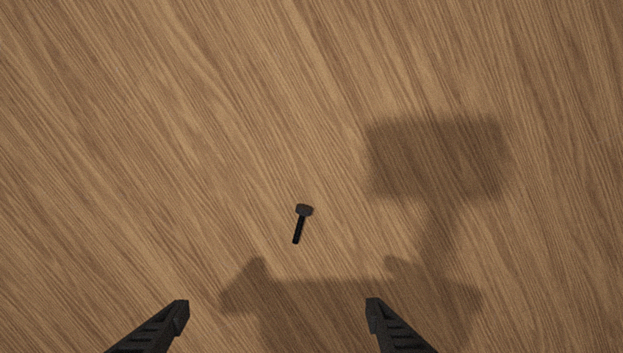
**Forward gap along the tool axis between gripper tips and the bolt (centimetres)?**
11.9 cm

**What lateral offset do the fingertips have to make up to be aligned with the bolt (centimetres)?**
1.1 cm to the right

**how much distance between gripper fingers and point <107, 305>
Report lengths in centimetres.**
23.7 cm

**Is the gap between the fingertips and point <460, 287> smaller than 28 cm? (yes/no)**
yes

**Is point <535, 149> leftward or rightward of the gripper?**
right

**If I'm looking through this camera, how far away is point <535, 149> (centimetres)?**
27.9 cm

